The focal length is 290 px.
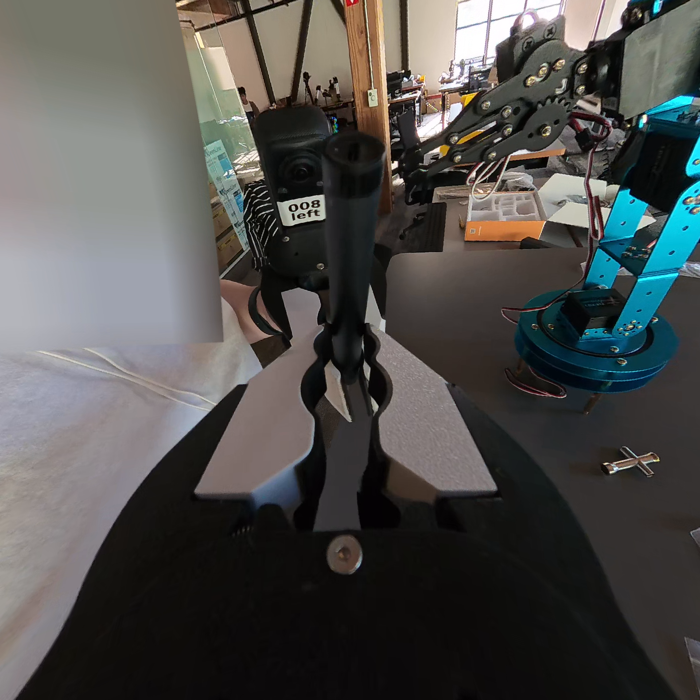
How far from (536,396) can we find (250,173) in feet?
11.980

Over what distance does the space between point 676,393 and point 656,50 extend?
0.299 m

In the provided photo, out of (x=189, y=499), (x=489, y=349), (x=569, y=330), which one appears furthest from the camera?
(x=489, y=349)

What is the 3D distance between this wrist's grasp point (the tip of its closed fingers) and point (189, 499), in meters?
0.106

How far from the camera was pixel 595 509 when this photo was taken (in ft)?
0.783

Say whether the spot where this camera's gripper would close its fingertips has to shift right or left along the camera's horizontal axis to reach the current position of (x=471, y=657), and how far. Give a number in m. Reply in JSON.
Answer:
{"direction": "right", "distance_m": 0.018}

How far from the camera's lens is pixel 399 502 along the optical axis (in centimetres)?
7.4

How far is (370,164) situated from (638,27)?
0.645 ft

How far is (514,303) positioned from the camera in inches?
16.99

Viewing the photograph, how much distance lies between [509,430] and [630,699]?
29.2 centimetres

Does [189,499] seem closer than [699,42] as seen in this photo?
Yes

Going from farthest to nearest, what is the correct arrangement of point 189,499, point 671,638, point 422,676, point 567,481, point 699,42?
point 567,481
point 671,638
point 699,42
point 189,499
point 422,676

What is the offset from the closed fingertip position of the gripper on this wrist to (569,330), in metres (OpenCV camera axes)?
(0.212, -0.006, 0.128)

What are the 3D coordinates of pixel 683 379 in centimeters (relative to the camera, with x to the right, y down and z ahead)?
(34.7, 3.0, 30.5)

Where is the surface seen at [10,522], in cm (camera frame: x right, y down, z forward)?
(-15.7, 8.0, 13.5)

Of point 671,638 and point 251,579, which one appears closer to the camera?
point 251,579

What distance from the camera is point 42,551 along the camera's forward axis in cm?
14.0

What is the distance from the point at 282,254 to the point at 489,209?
1.471 m

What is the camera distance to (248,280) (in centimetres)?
289.7

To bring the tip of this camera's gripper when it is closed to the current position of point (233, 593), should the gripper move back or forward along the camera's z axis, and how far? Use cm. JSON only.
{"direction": "back", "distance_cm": 10.7}

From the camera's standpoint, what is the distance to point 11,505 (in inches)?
5.39

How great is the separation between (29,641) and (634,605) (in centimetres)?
35.8

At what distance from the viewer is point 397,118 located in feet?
7.511

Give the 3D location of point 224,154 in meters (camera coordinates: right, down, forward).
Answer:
(-1.283, -2.001, 3.010)

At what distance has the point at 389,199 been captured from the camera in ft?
11.142

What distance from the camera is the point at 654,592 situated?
0.656ft

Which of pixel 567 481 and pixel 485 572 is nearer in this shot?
pixel 485 572
